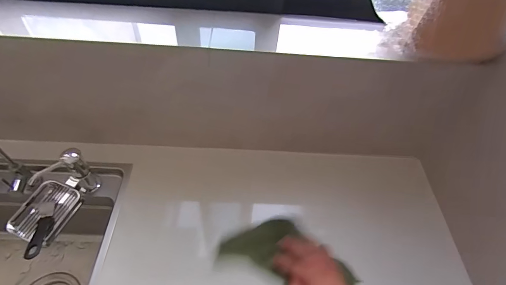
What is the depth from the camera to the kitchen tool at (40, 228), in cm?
57.7
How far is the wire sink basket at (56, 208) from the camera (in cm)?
60.9
